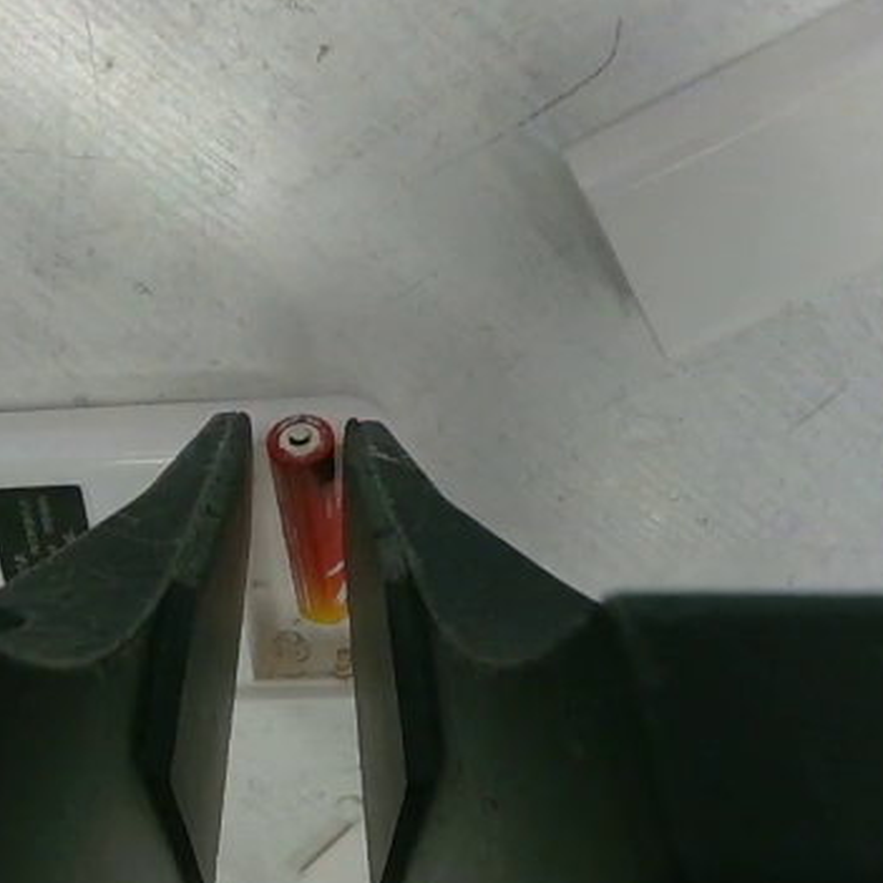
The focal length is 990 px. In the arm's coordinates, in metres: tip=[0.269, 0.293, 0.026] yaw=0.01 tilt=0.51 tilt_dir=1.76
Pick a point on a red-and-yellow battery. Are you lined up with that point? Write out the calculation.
Red-and-yellow battery: at (303, 449)
Spot straight below the gripper: (293, 434)
Error right in the image ~ 0.002 m
Error up in the image ~ -0.001 m
Image right, in the arm's axes = (cos(yaw), sin(yaw)) = (cos(0.01), sin(0.01)) = (1.000, 0.010)
Image up, in the arm's axes = (-sin(yaw), cos(yaw)) = (-0.010, 1.000)
Move = error right * image right + error up * image up = 0.002 * (1.000, 0.010) + (-0.001) * (-0.010, 1.000) = (0.002, -0.001) m
New position = tip + move = (0.269, 0.293) + (0.002, -0.001) = (0.271, 0.292) m
Length of the move = sqrt(0.002**2 + (-0.001)**2) = 0.002 m
Lined up (within 0.02 m)? 0.002 < 0.02, so yes
